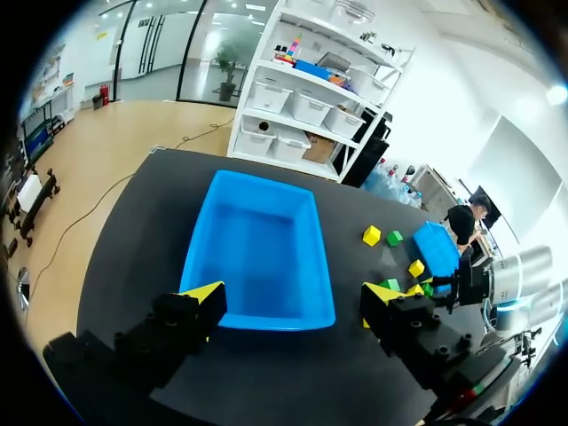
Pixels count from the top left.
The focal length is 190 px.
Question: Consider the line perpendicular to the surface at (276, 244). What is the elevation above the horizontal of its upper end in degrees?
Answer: 90°

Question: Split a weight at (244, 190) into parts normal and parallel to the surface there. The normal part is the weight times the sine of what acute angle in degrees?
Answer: 2°

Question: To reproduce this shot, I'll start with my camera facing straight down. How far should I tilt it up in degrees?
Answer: 47°

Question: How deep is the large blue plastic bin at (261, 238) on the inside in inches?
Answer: 2.7 inches

